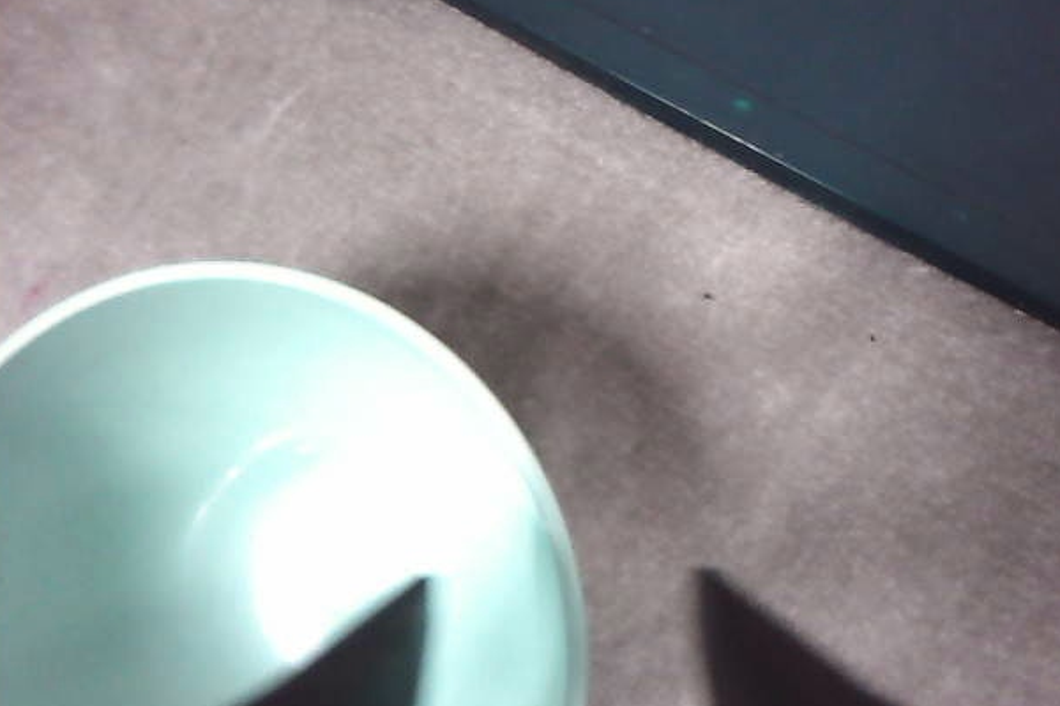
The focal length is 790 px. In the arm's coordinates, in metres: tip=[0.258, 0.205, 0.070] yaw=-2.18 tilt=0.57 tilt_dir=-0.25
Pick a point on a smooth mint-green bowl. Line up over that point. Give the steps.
Smooth mint-green bowl: pixel (234, 450)
Spot straight below the gripper: (566, 596)
Error right in the picture ≈ -0.077 m
Error up in the picture ≈ 0.026 m
Picture right, in the arm's axes = (cos(yaw), sin(yaw)) = (cos(-2.18), sin(-2.18)) = (-0.572, -0.820)
Picture up, in the arm's axes = (-sin(yaw), cos(yaw)) = (0.820, -0.572)
Move = error right × picture right + error up × picture up = -0.077 × (-0.572, -0.820) + 0.026 × (0.820, -0.572) = (0.065, 0.048) m
Target = tip + move = (0.258, 0.205) + (0.065, 0.048) = (0.323, 0.253) m
Length of the move = √(0.065² + 0.048²) = 0.081 m
Lined up before moving (within 0.02 m)? 0.081 ≥ 0.02, so no
